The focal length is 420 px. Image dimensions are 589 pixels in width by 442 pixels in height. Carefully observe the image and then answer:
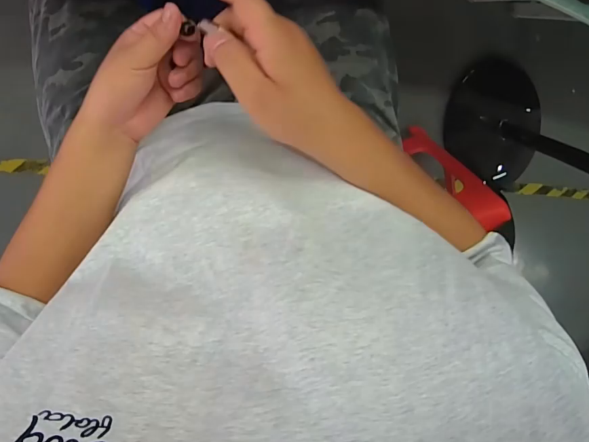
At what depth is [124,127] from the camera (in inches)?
13.04

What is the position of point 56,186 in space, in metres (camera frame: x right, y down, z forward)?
(-0.203, -0.028, 0.316)

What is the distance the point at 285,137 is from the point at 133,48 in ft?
0.478

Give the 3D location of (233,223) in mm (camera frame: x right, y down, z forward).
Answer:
(-47, 2, 320)

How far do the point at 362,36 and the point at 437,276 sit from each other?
1.150 feet

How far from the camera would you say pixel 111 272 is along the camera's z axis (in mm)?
313

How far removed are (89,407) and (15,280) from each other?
0.199m

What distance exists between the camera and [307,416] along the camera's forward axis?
20.8 centimetres

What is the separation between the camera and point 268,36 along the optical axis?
27.0cm

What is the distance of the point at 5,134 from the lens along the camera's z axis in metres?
0.957

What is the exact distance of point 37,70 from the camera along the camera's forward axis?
0.451 meters

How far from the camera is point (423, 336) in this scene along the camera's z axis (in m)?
0.250

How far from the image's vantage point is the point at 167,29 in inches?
11.37

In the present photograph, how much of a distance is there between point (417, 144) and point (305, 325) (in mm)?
883

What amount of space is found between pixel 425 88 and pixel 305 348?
3.734 feet

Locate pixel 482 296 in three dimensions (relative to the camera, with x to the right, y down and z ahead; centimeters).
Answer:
(13.5, 5.4, 27.0)

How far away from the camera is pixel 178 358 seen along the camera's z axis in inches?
9.41
